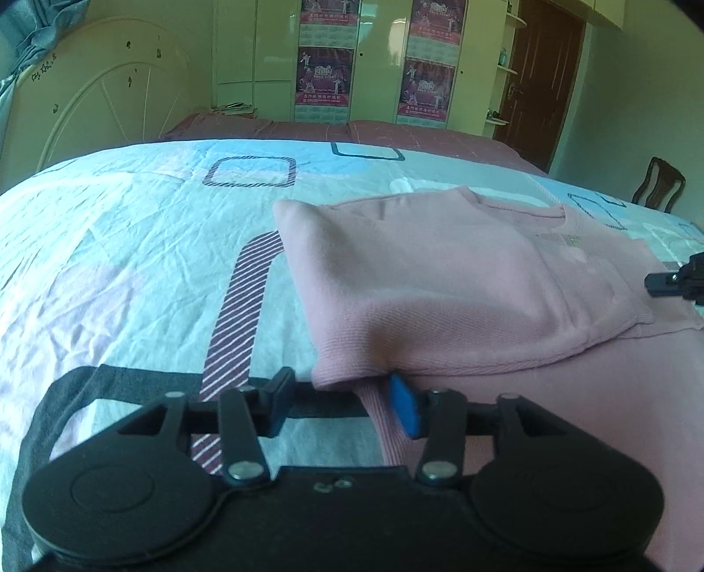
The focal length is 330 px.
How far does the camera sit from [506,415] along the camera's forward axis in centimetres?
8.3

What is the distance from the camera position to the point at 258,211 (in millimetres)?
286

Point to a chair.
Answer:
(658, 185)

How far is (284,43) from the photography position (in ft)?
5.62

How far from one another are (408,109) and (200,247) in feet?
7.86

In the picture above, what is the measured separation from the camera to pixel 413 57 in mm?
1827

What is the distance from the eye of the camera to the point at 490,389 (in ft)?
0.52

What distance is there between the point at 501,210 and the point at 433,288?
21.6 cm

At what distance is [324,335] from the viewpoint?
15.5 cm

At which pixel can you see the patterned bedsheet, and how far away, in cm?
(132,247), 22.6 cm

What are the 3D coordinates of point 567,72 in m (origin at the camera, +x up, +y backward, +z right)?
(2.299, -2.103, 2.256)

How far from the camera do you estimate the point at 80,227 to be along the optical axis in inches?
9.29

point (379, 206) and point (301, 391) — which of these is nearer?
point (301, 391)

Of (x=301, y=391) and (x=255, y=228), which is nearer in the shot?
(x=301, y=391)

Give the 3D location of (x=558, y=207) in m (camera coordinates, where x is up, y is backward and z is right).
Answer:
(0.137, -0.393, 0.315)

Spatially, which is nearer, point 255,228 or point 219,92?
point 255,228

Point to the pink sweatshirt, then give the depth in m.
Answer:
(440, 282), 0.216 m

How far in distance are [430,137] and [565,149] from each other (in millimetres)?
2367

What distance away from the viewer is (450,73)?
6.258ft

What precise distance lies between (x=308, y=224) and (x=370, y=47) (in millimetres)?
2320
